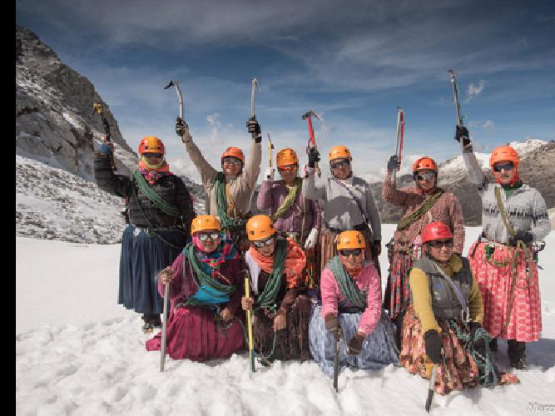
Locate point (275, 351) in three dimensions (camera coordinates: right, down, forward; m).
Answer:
(-0.02, 1.21, 3.45)

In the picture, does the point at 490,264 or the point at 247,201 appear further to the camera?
the point at 247,201

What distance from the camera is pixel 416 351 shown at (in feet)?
10.1

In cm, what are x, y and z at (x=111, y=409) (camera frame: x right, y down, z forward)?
(-110, 135, 287)

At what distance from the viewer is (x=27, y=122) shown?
75.8 ft

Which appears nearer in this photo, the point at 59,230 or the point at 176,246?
the point at 176,246

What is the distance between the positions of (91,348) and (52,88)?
141ft

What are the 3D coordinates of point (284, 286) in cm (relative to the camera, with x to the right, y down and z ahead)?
(6, 70, 364)

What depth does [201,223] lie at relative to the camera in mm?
3556

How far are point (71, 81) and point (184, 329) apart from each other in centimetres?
4871

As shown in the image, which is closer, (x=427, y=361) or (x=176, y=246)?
(x=427, y=361)

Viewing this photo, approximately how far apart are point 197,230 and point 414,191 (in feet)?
6.76

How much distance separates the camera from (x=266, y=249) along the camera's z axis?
11.6 ft

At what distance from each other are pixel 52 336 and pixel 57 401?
1488 mm

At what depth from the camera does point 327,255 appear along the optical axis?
391 cm

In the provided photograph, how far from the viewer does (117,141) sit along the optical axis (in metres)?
50.0

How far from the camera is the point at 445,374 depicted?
2779 millimetres

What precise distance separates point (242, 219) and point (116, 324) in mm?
1855

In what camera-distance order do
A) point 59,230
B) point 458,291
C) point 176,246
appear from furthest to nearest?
1. point 59,230
2. point 176,246
3. point 458,291

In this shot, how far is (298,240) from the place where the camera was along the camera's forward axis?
13.6 feet

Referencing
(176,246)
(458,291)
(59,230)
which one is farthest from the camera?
(59,230)

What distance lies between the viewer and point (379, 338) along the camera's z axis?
3258 millimetres

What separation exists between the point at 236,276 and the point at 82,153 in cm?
2532
